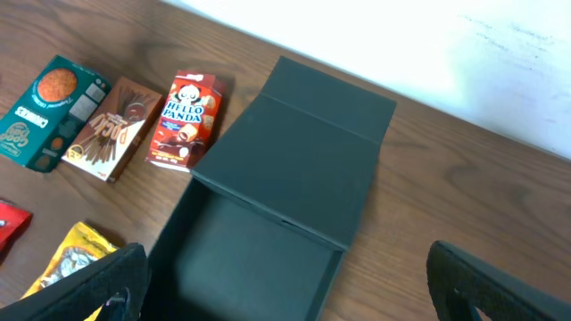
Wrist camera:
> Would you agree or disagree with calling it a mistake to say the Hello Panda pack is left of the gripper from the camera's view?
disagree
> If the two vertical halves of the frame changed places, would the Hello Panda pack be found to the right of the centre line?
yes
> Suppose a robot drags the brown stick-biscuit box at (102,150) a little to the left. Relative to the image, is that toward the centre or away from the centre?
away from the centre
